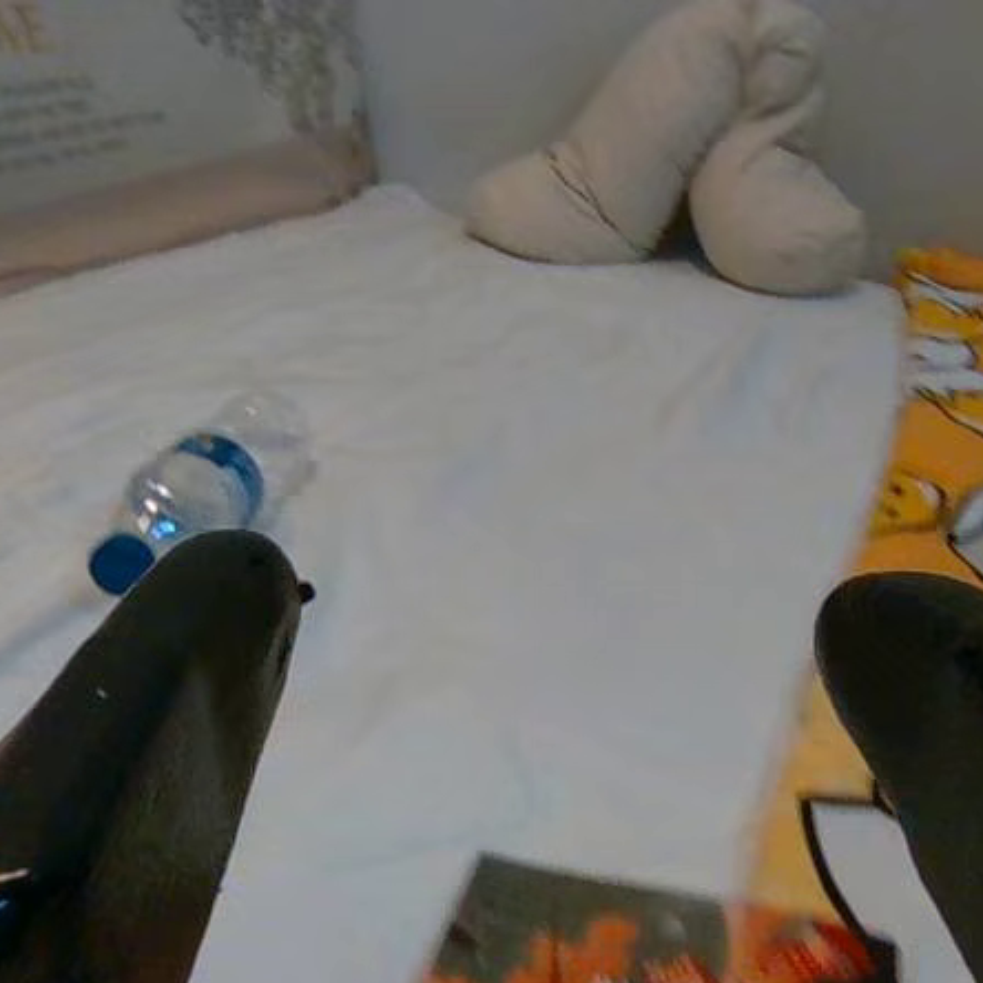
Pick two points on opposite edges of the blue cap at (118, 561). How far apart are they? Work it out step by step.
Physical size ≈ 2.8 cm
Edge pixels: (96, 583), (140, 540)
Size in pixels = √((140 - 96)² + (583 - 540)²) = 62 px
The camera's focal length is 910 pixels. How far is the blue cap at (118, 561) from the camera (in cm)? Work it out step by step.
Distance from the camera = focal length · physical size / size in pixels = 910 · 2.8 / 62 = 41.1 cm
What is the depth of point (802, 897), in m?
0.313
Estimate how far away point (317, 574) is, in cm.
48.3
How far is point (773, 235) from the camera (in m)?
0.958
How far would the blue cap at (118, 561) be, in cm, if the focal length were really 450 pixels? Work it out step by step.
Distance from the camera = focal length · physical size / size in pixels = 450 · 2.8 / 62 = 20.3 cm
